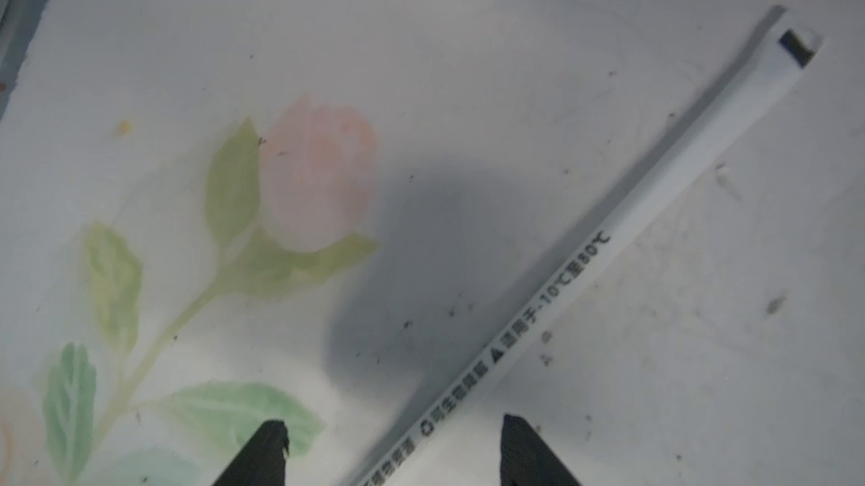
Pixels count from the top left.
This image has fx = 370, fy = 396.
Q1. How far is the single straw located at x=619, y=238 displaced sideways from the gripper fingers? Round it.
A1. Right: 7 centimetres.

